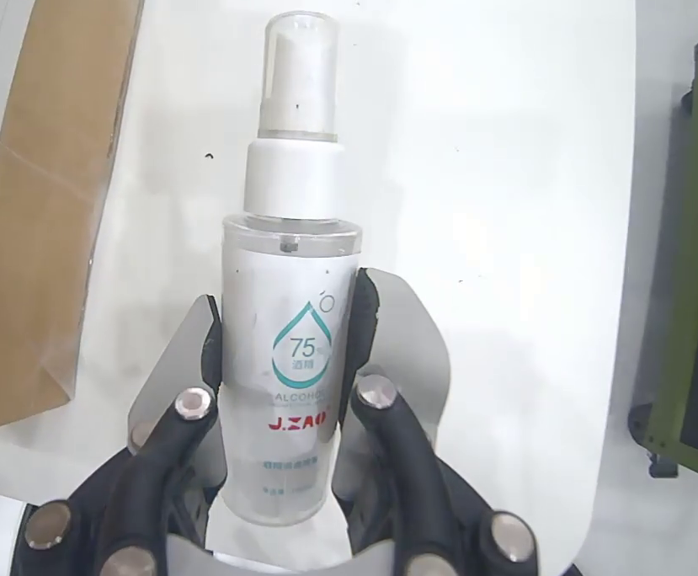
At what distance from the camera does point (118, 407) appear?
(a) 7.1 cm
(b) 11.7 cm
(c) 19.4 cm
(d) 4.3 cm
c
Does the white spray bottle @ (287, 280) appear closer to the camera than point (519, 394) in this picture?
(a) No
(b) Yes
b
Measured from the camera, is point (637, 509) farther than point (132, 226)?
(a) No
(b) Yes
b
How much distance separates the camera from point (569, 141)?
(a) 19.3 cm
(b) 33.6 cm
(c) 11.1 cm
a
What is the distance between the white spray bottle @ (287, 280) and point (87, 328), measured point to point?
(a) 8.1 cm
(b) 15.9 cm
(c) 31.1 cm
b
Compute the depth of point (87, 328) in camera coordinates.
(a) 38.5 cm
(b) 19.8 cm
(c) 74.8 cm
b
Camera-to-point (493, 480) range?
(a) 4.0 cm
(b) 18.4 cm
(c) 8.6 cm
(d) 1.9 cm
b
